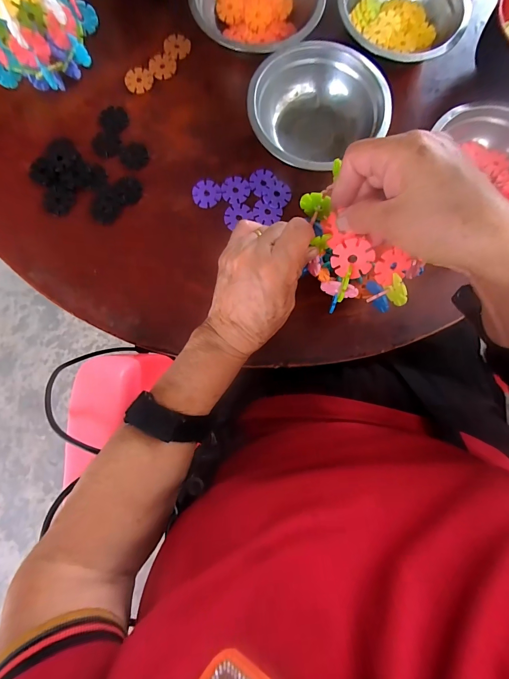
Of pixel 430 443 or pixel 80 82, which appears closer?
pixel 430 443

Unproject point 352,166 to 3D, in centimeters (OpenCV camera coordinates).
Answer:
(6.6, -11.5, 21.2)

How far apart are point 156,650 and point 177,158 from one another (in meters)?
0.40

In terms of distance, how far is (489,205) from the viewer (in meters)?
0.17

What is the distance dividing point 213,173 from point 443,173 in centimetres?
25.2

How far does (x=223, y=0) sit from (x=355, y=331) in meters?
0.41

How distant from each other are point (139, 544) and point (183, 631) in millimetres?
98

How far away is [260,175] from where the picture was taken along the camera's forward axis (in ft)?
1.17

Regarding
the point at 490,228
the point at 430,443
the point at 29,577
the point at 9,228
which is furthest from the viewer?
the point at 9,228

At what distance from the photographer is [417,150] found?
176 mm

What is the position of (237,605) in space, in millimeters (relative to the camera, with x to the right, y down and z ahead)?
(-8, 123, 148)

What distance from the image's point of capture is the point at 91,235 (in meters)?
0.34

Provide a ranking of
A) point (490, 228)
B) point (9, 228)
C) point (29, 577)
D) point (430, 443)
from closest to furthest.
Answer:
point (490, 228) < point (29, 577) < point (430, 443) < point (9, 228)

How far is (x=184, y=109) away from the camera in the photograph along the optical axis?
36.2 centimetres

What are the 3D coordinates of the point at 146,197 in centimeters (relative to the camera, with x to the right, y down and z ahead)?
(-11.8, -15.6, 34.9)

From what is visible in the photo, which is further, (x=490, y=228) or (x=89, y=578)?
(x=89, y=578)

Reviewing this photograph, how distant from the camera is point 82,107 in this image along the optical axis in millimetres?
359

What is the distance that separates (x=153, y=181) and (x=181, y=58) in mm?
155

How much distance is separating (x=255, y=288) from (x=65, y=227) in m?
0.24

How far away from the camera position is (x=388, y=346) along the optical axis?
33.5 centimetres

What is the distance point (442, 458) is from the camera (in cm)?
22.2

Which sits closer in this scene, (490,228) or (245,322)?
(490,228)

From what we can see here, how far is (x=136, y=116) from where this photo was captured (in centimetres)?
36.1
